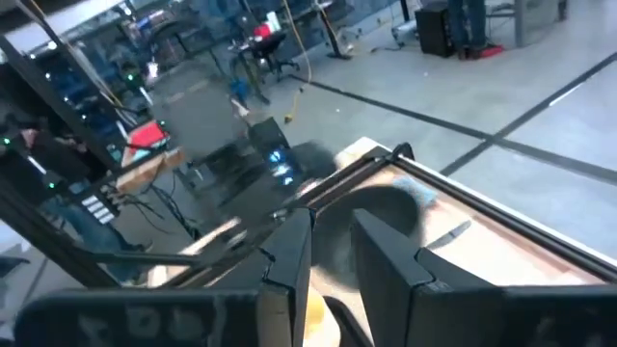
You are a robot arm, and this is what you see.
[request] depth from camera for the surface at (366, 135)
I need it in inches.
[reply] Around 108.4 in
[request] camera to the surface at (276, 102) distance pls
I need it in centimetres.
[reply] Around 430.5 cm
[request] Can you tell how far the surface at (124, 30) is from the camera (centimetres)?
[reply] Around 416.8 cm
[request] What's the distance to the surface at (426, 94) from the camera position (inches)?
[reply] Around 115.2 in
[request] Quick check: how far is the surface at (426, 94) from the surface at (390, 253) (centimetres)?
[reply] Around 314.6 cm
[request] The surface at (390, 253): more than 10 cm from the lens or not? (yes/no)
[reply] No
